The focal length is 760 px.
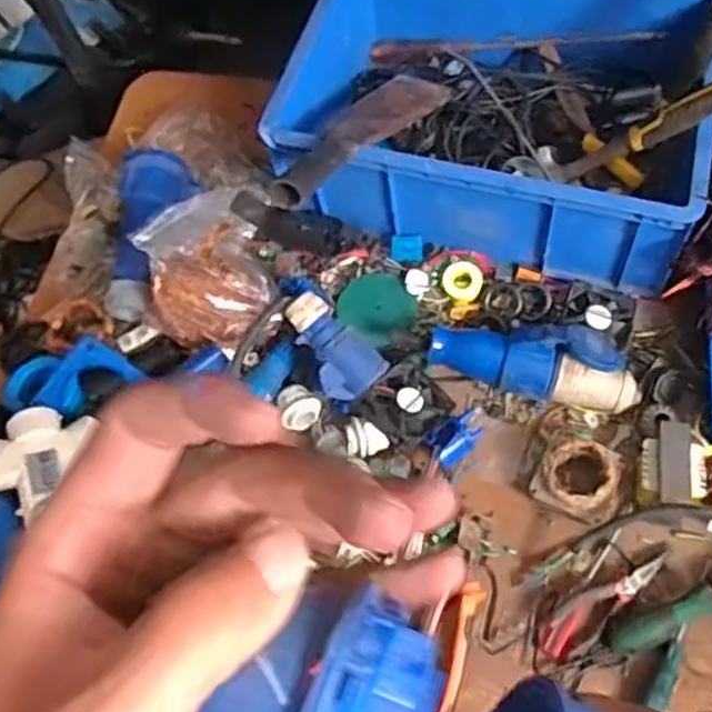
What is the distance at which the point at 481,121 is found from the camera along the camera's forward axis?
3.112ft

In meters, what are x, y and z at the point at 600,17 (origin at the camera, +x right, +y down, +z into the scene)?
(0.326, -0.454, 0.960)

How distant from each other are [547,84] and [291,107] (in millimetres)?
339

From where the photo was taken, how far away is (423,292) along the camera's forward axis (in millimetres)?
910

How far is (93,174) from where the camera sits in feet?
3.472

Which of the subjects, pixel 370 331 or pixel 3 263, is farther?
pixel 3 263

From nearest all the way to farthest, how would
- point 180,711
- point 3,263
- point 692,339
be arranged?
point 180,711 < point 692,339 < point 3,263

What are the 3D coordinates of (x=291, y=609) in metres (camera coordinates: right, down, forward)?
(-0.014, 0.056, 0.178)

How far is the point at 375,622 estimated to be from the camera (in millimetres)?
181

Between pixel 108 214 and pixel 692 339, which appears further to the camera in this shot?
pixel 108 214

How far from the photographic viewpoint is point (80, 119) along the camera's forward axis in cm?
164.2

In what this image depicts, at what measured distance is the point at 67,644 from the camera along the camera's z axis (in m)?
0.186

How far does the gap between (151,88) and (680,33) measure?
2.400 feet

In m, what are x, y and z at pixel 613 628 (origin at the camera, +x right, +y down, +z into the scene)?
(0.257, 0.270, 0.754)

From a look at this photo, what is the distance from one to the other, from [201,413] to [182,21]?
5.853 ft

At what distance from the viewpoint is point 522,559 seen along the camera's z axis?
2.593ft

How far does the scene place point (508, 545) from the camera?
79.8 cm

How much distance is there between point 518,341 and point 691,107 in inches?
12.19

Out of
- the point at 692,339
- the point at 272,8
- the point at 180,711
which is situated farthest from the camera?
the point at 272,8

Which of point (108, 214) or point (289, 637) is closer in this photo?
point (289, 637)

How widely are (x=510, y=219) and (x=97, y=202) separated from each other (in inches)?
21.87

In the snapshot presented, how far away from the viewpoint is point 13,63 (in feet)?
5.119

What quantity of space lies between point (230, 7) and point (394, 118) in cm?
109.6
